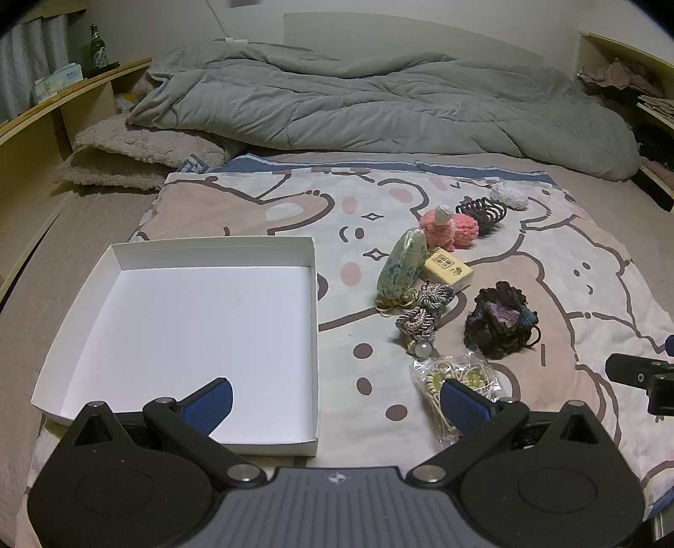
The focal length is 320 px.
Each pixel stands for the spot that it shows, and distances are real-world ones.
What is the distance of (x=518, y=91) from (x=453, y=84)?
0.924ft

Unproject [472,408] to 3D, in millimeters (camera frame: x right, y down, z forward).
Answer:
(52, 38, 109)

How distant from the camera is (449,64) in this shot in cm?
84.1

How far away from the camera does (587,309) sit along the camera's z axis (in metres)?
0.383

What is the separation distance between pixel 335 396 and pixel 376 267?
0.660ft

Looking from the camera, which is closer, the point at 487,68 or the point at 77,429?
the point at 77,429

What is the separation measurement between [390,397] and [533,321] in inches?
7.58

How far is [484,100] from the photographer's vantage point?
0.747 meters

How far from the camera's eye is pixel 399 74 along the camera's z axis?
85.5 cm

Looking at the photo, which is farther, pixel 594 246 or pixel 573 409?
pixel 594 246

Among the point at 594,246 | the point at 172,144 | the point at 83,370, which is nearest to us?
the point at 83,370

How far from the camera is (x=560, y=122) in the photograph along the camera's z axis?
774 millimetres

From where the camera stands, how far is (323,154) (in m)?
0.720

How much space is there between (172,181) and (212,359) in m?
0.435

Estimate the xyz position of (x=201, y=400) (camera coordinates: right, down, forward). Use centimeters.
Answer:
(-5.2, 3.5, 11.2)

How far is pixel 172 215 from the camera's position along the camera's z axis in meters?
0.498

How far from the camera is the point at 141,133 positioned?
554 mm

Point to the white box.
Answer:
(310,271)
